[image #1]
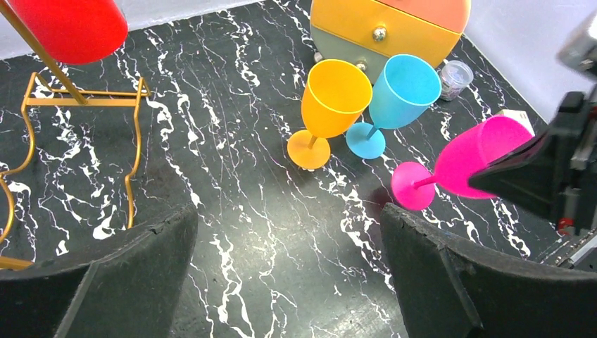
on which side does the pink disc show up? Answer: Right
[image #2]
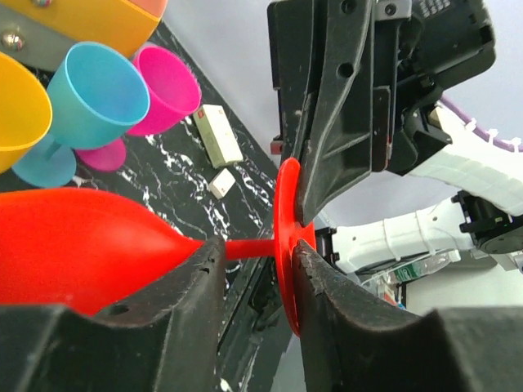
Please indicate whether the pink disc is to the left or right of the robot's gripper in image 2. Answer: Left
